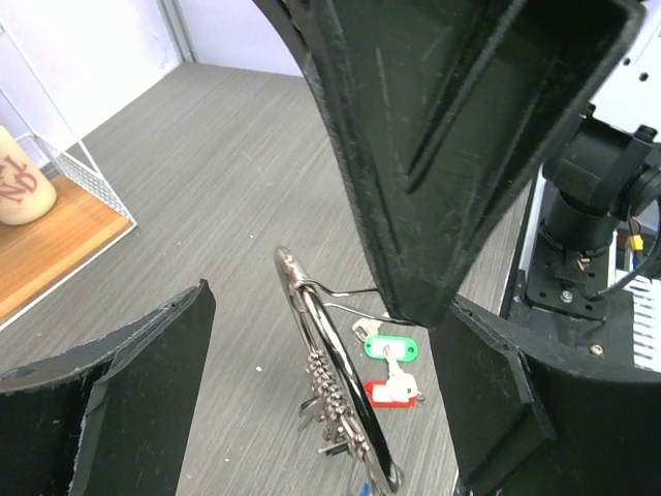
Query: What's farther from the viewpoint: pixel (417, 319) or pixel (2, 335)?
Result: pixel (2, 335)
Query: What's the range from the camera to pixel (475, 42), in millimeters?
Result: 83mm
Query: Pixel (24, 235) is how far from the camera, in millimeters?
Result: 515mm
